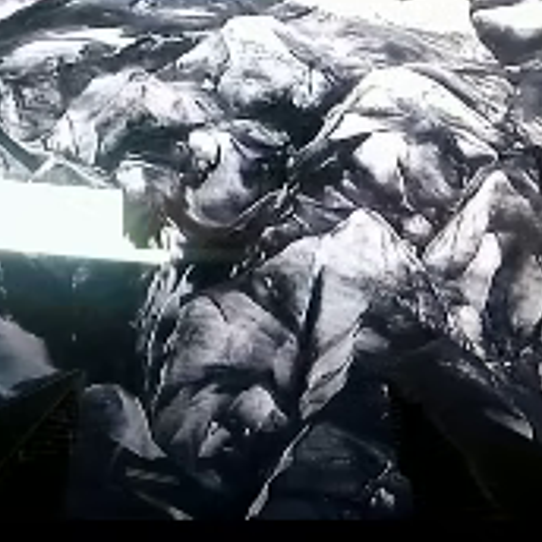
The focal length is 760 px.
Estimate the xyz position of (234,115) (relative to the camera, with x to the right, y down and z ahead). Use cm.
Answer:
(-1.6, -6.9, 33.4)

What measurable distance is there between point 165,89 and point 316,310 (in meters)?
0.122

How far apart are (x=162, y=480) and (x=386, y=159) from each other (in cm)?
18.6

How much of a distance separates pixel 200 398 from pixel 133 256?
0.075 meters

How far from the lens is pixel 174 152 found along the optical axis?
0.335 m

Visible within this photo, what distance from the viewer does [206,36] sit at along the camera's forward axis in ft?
1.072

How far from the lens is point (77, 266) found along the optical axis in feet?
1.126

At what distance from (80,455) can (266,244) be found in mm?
136

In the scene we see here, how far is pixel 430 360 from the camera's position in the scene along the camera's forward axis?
368mm

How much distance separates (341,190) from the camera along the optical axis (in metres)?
0.345

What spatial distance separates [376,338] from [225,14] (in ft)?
0.537

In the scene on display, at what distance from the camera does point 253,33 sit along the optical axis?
329 millimetres

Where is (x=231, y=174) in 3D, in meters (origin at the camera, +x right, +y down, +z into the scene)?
(-0.018, -0.043, 0.340)

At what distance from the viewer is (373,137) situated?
1.120ft

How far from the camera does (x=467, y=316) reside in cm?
36.6

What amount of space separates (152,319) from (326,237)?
8.9 centimetres

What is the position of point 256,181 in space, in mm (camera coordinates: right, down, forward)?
(-6, -41, 341)

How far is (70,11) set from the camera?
0.320 metres
